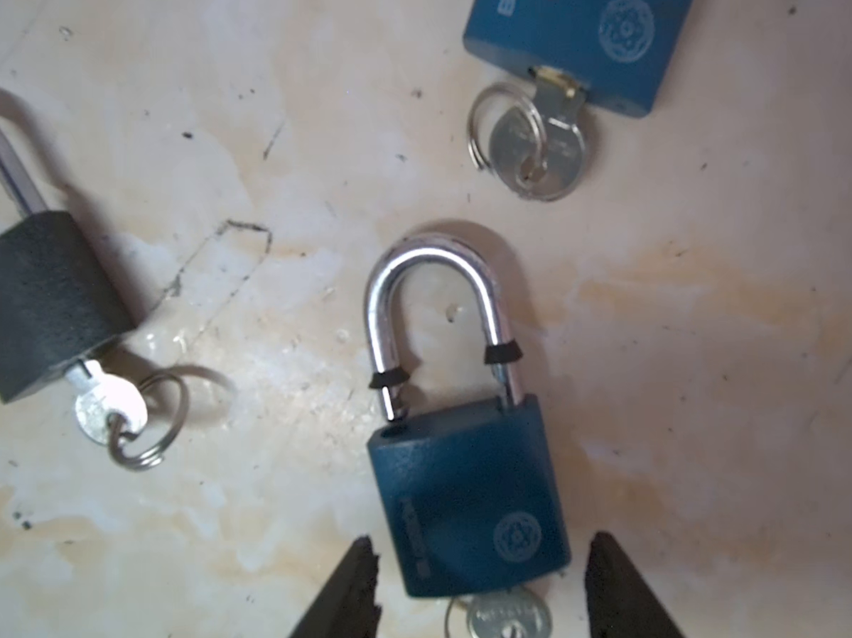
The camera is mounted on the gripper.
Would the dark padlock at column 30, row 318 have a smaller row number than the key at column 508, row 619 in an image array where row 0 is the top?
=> yes
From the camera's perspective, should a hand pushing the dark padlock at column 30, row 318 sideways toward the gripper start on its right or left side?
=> left
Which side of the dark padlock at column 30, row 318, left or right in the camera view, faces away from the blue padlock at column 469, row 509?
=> left
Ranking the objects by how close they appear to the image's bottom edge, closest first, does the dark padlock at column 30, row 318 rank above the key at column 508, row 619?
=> no
